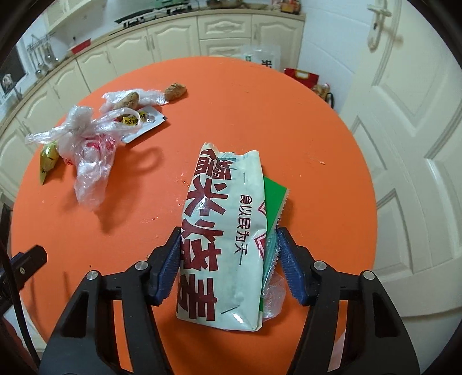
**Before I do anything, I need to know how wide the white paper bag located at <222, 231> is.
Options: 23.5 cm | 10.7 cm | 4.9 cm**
4.9 cm

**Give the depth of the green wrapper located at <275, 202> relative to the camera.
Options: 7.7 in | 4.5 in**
4.5 in

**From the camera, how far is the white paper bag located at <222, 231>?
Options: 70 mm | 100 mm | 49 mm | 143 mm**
100 mm

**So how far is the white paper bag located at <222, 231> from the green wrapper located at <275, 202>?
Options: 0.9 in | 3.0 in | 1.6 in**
1.6 in

